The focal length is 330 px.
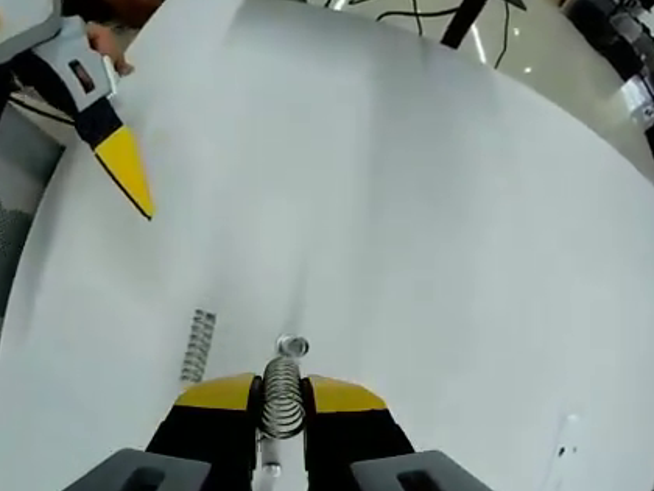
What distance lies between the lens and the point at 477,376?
0.831ft

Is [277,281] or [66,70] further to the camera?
[277,281]

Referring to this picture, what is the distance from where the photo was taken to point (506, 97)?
0.373 meters

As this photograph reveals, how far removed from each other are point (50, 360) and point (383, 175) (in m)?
0.323

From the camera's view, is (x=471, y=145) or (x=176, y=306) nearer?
(x=176, y=306)

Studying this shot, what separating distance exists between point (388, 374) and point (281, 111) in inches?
9.56

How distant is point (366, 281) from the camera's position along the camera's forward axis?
10.02 inches

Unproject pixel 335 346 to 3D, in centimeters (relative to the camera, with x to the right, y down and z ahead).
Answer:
(0.8, 7.4, 23.5)

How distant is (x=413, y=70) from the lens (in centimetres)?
34.0

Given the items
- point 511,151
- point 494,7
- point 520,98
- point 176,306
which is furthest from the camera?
point 494,7

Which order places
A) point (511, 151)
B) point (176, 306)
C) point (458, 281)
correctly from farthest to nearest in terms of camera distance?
point (511, 151)
point (458, 281)
point (176, 306)

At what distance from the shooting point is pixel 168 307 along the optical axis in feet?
0.707

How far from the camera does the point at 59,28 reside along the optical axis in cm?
10.7

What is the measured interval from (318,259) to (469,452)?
0.732ft

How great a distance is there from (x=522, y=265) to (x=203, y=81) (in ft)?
1.205

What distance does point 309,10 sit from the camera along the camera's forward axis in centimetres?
34.1

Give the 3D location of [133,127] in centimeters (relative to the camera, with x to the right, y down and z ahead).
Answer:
(-17.3, -10.9, 24.9)

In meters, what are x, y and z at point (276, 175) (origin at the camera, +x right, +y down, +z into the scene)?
(-0.041, -0.057, 0.264)

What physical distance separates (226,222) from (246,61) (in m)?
0.180

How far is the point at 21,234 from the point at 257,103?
26.3 centimetres

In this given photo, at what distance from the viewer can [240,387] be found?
0.315 feet

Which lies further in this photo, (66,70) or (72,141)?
(72,141)

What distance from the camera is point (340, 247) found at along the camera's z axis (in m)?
0.257
